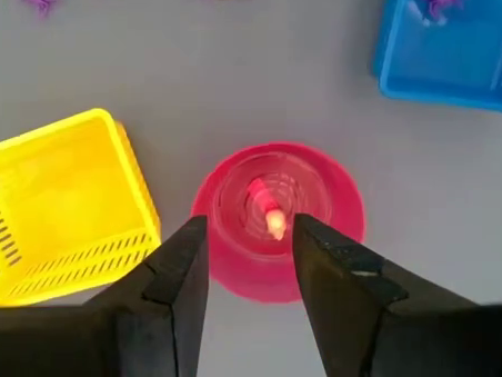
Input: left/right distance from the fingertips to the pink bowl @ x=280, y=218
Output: 4.0 cm right
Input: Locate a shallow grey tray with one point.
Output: no shallow grey tray in view
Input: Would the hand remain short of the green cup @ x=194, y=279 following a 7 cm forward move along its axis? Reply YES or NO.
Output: no green cup visible
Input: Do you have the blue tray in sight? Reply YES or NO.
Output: YES
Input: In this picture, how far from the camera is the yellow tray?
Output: 30.0 cm
